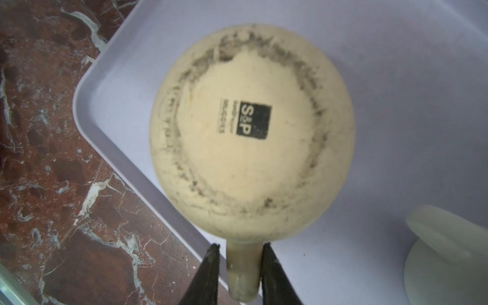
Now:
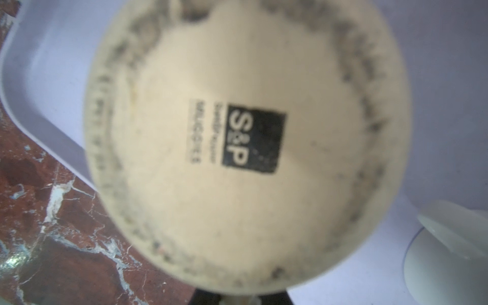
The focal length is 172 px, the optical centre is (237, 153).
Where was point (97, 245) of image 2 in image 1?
[118, 240]
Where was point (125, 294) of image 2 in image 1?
[136, 292]
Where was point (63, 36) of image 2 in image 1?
[124, 71]
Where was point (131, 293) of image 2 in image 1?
[141, 291]
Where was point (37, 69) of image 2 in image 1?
[101, 92]
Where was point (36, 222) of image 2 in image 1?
[71, 214]
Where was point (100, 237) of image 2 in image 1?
[123, 232]
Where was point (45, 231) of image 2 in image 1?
[77, 224]
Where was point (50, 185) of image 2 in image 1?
[90, 183]
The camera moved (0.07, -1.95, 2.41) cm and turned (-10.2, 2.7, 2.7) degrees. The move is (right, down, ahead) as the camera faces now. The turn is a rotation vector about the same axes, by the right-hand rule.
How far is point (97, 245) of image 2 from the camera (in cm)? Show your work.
Same point in image 1: (118, 240)
Lens distortion: small, but non-square pixels can throw off triangulation
Depth ≈ 14.3 cm
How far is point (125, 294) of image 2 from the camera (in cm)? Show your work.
Same point in image 1: (136, 292)
Lens distortion: small, but non-square pixels can throw off triangulation
Depth ≈ 14.9 cm
